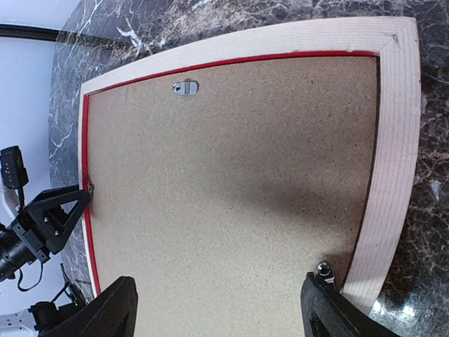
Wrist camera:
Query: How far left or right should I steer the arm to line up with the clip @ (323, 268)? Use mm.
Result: It comes to 47mm to the right.
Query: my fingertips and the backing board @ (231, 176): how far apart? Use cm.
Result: About 5.8cm.
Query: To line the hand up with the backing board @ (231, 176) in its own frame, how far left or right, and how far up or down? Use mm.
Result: Move 7mm to the right and 29mm up.
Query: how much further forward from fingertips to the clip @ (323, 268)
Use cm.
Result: Around 0.5cm to go.
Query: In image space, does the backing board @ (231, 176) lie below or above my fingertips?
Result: In the photo, the backing board @ (231, 176) is above the fingertips.
